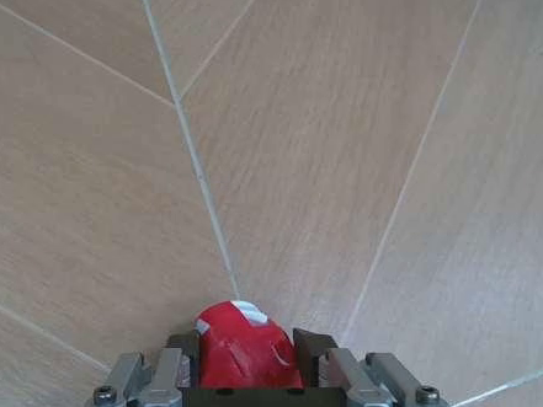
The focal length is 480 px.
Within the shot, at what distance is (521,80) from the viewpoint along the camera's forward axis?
375mm

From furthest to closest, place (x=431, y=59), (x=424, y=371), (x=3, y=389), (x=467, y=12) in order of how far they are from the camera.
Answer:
(x=467, y=12) → (x=431, y=59) → (x=424, y=371) → (x=3, y=389)

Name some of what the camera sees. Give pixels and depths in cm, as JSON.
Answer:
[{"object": "red-and-white wrapper", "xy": [233, 362], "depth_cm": 18.5}]

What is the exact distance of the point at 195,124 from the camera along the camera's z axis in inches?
10.89

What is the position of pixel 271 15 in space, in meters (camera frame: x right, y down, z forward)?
(-0.001, -0.124, 0.328)

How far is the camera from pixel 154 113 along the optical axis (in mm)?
271

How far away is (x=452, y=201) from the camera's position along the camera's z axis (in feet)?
1.022

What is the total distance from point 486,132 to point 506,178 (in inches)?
1.39

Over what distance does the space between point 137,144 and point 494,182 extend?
0.747 feet

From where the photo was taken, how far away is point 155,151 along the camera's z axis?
0.262m

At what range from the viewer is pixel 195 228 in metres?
0.252

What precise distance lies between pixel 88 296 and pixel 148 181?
0.069 meters

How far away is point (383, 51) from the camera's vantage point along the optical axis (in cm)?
34.6

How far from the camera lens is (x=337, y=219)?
281mm

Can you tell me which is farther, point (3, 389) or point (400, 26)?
point (400, 26)

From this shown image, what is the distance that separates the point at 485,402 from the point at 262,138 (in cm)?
19.0

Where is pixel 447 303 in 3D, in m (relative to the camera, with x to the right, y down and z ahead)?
(0.099, 0.057, 0.281)

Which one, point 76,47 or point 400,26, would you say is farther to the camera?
point 400,26
